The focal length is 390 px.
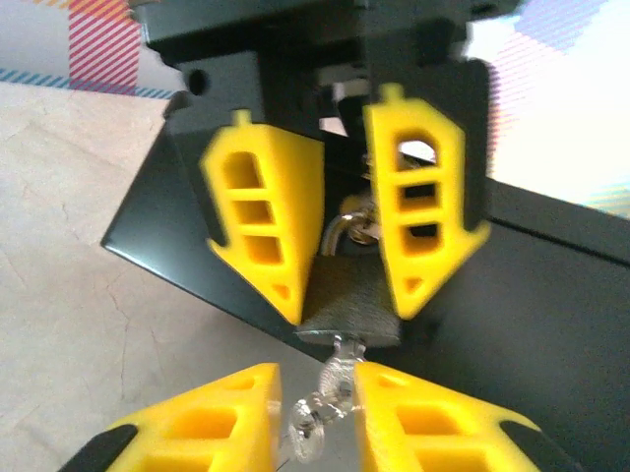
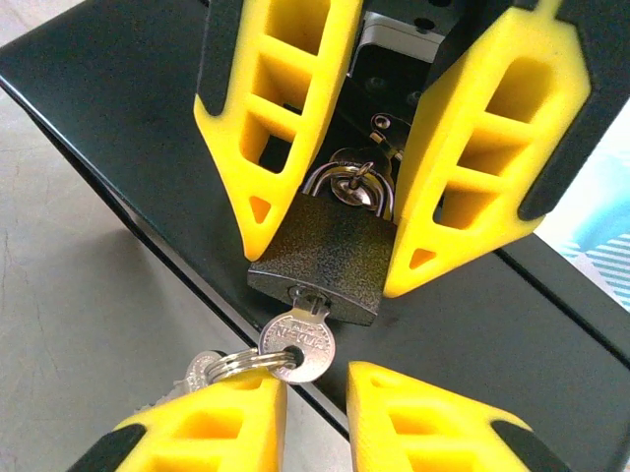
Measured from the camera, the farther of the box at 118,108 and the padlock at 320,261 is the box.
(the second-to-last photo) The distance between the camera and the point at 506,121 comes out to 538 mm.
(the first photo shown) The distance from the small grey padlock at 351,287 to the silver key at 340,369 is 24 mm.
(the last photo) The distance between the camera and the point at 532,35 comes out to 63 mm.
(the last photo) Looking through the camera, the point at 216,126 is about 78 mm away.
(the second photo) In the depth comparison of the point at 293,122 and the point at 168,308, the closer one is the point at 293,122.
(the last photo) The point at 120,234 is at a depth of 273 mm.
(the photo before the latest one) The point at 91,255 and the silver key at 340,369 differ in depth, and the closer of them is the silver key at 340,369.
